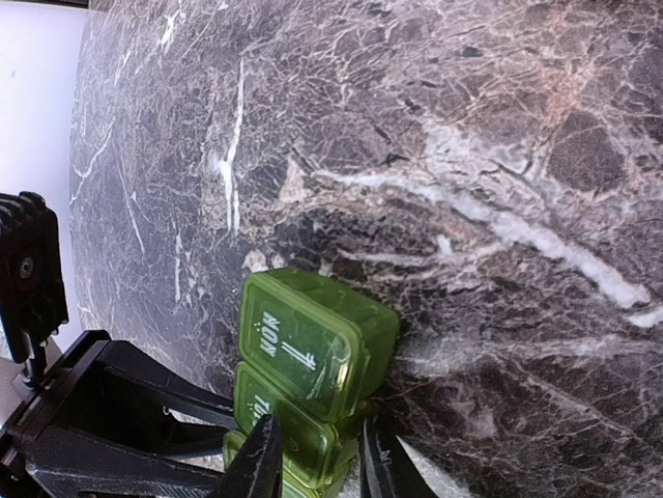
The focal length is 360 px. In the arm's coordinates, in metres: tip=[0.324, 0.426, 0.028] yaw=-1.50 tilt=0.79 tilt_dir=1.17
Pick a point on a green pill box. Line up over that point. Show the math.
Green pill box: pixel (321, 339)
Going straight down, the gripper lands at: (323, 430)
Error right in the picture ≈ 0.007 m
Error up in the picture ≈ 0.034 m
Picture right, in the arm's axes = (cos(yaw), sin(yaw)) = (cos(-1.50), sin(-1.50)) = (0.071, -0.997)
Picture up, in the arm's axes = (-sin(yaw), cos(yaw)) = (0.997, 0.071)
Move = error right × picture right + error up × picture up = 0.007 × (0.071, -0.997) + 0.034 × (0.997, 0.071) = (0.034, -0.005) m
Goal = tip + move = (0.324, 0.426) + (0.034, -0.005) = (0.358, 0.421) m
Distance to move = √(0.034² + (-0.005)²) = 0.034 m
Lined up before moving (within 0.02 m)? 0.034 ≥ 0.02, so no
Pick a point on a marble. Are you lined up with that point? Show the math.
Marble: pixel (452, 158)
Going straight down, the gripper lands at: (323, 430)
Error right in the picture ≈ 0.027 m
Error up in the picture ≈ 0.074 m
Picture right, in the arm's axes = (cos(yaw), sin(yaw)) = (cos(-1.50), sin(-1.50)) = (0.071, -0.997)
Picture up, in the arm's axes = (-sin(yaw), cos(yaw)) = (0.997, 0.071)
Move = error right × picture right + error up × picture up = 0.027 × (0.071, -0.997) + 0.074 × (0.997, 0.071) = (0.076, -0.022) m
Goal = tip + move = (0.324, 0.426) + (0.076, -0.022) = (0.400, 0.404) m
Distance to move = √(0.076² + (-0.022)²) = 0.079 m
Lined up (within 0.02 m)? 0.079 ≥ 0.02, so no
